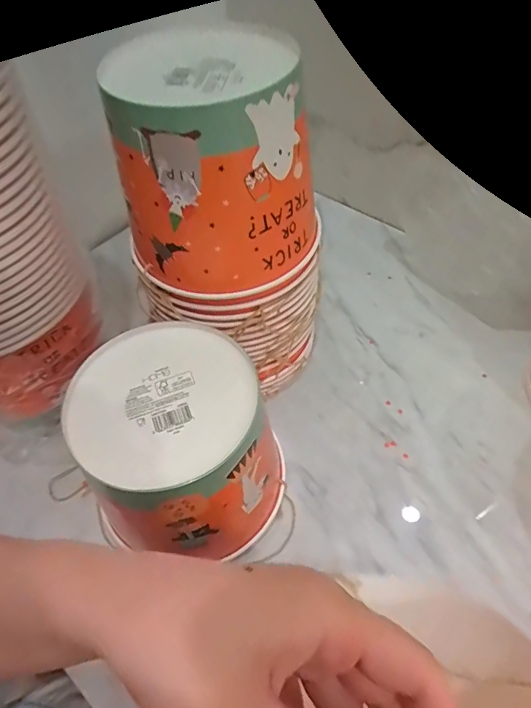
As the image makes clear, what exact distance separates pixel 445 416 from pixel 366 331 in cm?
12.6

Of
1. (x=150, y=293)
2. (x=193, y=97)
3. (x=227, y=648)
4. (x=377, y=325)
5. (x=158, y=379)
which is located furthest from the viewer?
(x=377, y=325)

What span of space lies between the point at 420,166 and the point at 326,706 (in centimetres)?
51.5

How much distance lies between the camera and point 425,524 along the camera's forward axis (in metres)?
0.39

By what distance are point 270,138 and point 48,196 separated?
0.529ft

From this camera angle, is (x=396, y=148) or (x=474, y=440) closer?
(x=474, y=440)

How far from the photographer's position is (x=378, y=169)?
1.880 feet

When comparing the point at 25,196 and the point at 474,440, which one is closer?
the point at 25,196

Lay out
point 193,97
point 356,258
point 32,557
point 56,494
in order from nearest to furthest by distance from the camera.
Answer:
point 32,557
point 193,97
point 56,494
point 356,258

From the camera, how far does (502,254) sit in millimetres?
461

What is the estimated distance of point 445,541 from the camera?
378 mm

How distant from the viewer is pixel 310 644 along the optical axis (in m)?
0.16

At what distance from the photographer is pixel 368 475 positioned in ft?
1.35

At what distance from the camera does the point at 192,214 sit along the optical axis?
29.6 centimetres

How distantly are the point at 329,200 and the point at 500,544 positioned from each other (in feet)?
1.58

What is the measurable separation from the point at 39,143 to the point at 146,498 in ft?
0.79

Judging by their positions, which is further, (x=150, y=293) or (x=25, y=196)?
(x=150, y=293)

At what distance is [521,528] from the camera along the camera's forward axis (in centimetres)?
38.5

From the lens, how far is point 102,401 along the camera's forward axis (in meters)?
0.31

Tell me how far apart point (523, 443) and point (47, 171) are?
464 millimetres

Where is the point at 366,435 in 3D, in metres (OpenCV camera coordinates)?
(0.098, 0.079, 0.437)

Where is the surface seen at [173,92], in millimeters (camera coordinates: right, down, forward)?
(-58, -166, 286)

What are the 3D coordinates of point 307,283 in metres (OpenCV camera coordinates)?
(0.036, -0.062, 0.392)
